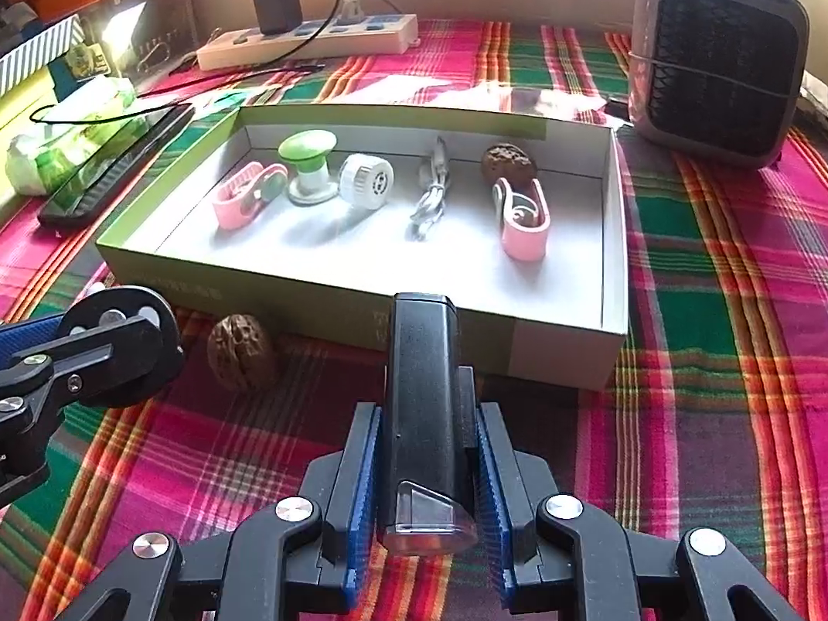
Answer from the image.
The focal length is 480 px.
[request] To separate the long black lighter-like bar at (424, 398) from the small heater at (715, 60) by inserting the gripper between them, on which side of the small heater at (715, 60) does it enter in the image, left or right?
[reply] Left
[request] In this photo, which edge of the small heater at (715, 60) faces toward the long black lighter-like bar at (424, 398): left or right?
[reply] Left
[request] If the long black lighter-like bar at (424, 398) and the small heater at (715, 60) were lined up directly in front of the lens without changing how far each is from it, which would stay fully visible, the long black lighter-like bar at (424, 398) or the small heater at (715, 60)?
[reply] The long black lighter-like bar
